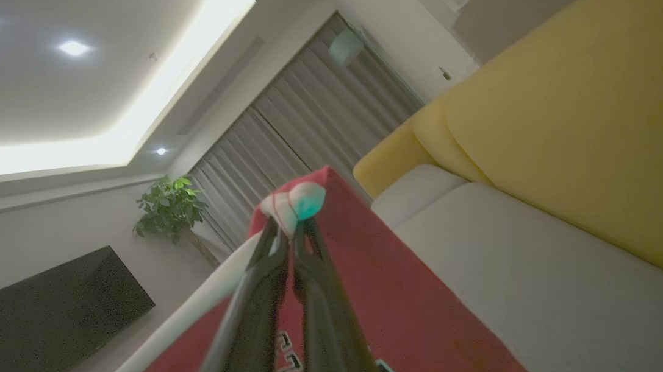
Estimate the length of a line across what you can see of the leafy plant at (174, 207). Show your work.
Physical size ≈ 67.1 cm
Endpoints: (136, 202), (201, 212)
Size in the image = √((201 - 136)² + (212 - 202)²) = 66 px
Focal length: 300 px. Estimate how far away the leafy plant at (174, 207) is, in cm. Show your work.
Distance = focal length · physical size / size in the image = 300 · 67.1 / 66 = 305.0 cm
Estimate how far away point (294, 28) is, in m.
3.108
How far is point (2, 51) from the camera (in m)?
1.586
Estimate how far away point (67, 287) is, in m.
2.158
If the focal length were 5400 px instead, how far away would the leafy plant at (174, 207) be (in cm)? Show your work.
Distance = focal length · physical size / size in the image = 5400 · 67.1 / 66 = 5490.0 cm
